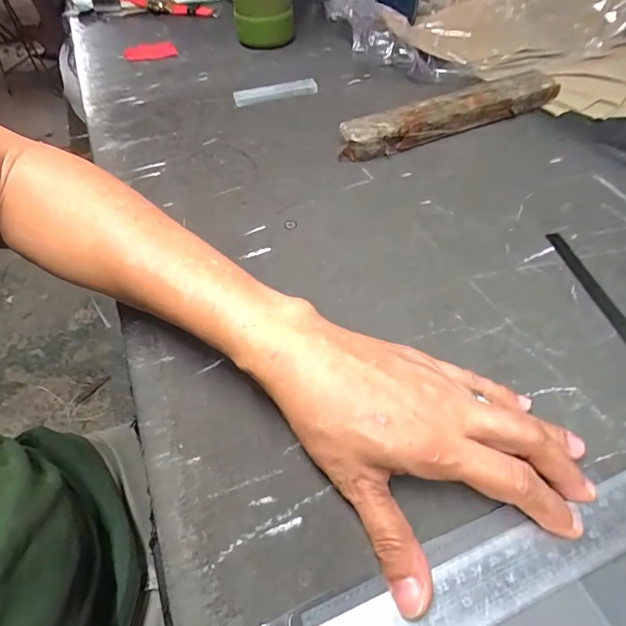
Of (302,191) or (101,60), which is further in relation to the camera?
(101,60)

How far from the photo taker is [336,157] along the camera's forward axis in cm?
44.5

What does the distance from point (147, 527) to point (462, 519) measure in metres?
0.34

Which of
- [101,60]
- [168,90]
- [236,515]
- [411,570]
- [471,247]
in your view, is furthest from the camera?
[101,60]

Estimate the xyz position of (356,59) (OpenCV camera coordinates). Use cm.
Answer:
(6.0, -34.6, 55.4)

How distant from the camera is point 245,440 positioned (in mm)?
249

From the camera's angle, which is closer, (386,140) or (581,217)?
(581,217)

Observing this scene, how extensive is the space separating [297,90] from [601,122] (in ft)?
1.27

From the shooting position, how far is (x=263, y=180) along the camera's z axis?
1.386ft

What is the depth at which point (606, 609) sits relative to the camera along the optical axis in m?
0.19

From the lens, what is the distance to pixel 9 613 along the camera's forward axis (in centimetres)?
22.7

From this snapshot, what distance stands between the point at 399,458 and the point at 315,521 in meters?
0.06

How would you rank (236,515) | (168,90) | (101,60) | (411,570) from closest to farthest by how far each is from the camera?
(411,570), (236,515), (168,90), (101,60)

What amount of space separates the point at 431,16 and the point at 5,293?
1.70 m

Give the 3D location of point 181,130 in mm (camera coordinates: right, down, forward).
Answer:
(-162, -225, 499)

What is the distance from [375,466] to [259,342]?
85 mm

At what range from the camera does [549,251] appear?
345 mm

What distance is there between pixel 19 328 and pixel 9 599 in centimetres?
151.4

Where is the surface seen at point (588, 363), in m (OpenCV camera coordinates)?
(0.187, 0.034, 0.275)

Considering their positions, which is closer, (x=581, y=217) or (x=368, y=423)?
(x=368, y=423)

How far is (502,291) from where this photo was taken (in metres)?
0.32

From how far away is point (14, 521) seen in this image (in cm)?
25.2

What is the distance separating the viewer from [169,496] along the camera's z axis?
0.23 meters
